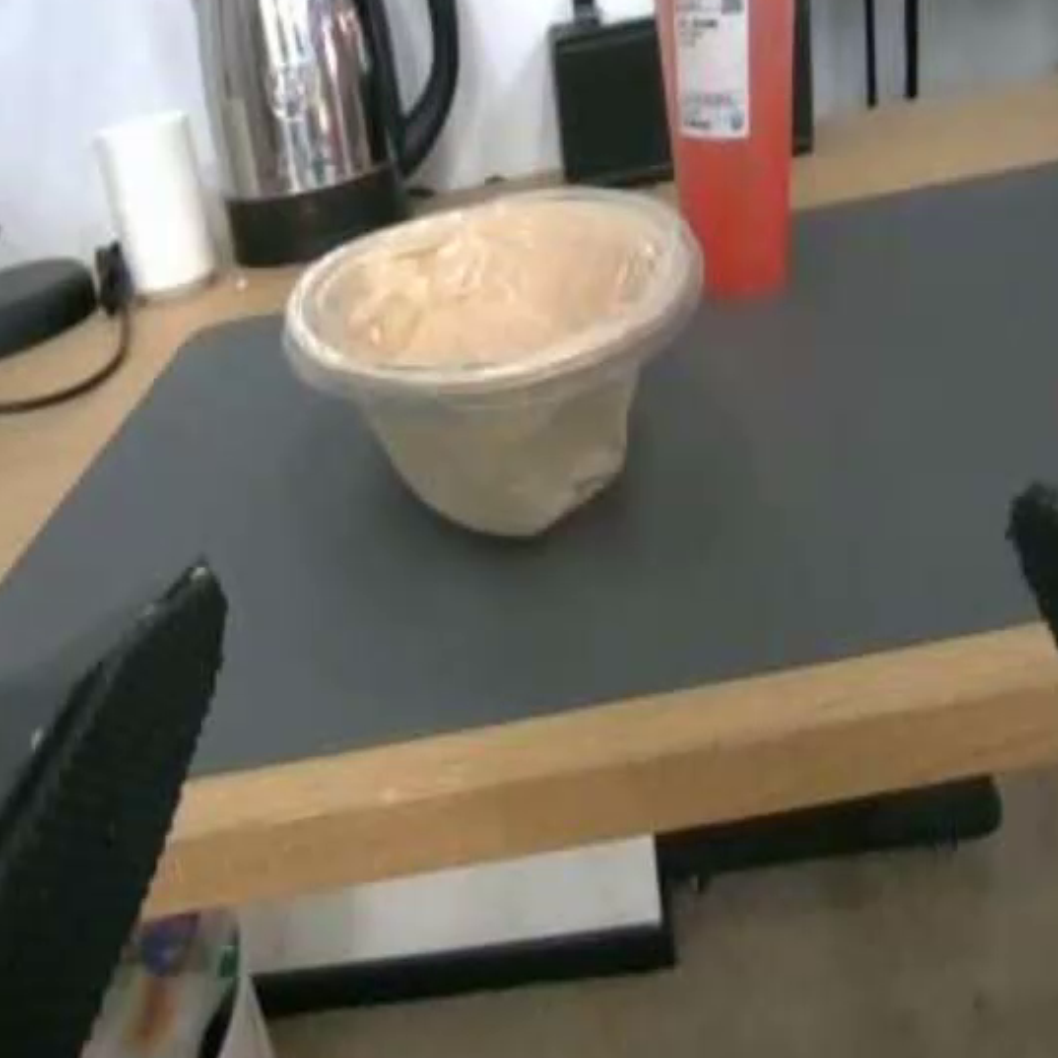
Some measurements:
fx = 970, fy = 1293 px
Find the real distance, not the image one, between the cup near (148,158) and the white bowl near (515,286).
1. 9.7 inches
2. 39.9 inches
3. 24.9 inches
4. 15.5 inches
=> 4
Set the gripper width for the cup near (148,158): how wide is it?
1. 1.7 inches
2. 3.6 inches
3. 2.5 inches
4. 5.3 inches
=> 3
